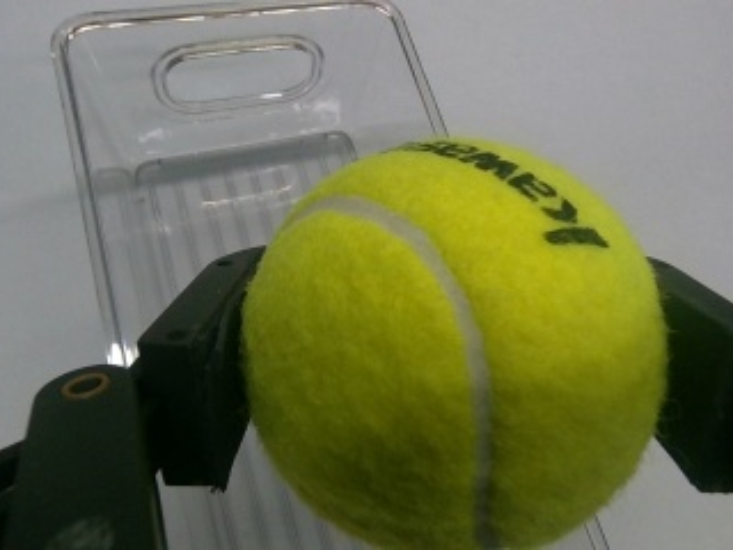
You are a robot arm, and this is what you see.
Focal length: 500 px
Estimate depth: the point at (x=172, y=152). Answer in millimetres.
Roughly 208 millimetres
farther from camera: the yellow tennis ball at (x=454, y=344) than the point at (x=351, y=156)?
No
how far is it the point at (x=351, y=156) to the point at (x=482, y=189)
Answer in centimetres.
Roughly 18.1 centimetres
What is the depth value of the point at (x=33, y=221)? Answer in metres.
Roughly 0.200 metres
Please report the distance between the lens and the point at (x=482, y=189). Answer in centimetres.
Roughly 5.1 centimetres
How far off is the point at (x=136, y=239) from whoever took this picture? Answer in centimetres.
Roughly 19.9 centimetres
